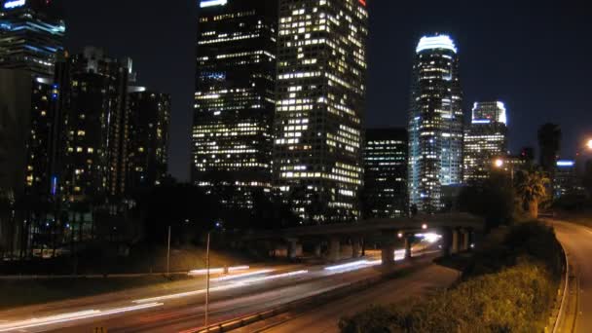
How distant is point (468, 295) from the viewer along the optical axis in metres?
18.6

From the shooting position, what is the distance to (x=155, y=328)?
3956 centimetres

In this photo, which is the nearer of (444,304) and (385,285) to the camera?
(444,304)

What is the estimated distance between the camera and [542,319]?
68.7ft

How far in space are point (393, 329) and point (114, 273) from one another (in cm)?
6568

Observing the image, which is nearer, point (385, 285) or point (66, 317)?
point (66, 317)

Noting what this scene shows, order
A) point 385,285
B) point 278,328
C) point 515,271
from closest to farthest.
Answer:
point 515,271 < point 278,328 < point 385,285

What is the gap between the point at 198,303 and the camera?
2105 inches

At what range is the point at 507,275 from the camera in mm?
22500

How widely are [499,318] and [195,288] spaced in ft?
176

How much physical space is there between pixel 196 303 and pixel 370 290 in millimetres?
22038

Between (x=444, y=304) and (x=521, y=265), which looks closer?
(x=444, y=304)

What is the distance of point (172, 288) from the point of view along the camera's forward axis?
66.4 meters

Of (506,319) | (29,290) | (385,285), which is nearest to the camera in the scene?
(506,319)

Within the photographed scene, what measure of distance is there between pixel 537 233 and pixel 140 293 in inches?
1560

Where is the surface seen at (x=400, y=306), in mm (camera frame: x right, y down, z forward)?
(3414, 4557, 19266)

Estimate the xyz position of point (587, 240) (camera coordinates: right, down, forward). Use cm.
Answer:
(2887, 737, 5847)

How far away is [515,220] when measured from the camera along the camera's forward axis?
71250 millimetres

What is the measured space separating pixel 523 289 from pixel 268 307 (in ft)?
110

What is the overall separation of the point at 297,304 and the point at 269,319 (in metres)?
6.37

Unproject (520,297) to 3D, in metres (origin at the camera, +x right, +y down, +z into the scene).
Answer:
(7.50, 4.38, 19.73)

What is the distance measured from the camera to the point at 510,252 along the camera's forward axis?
3941 cm

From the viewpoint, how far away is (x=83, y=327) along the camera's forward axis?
131ft
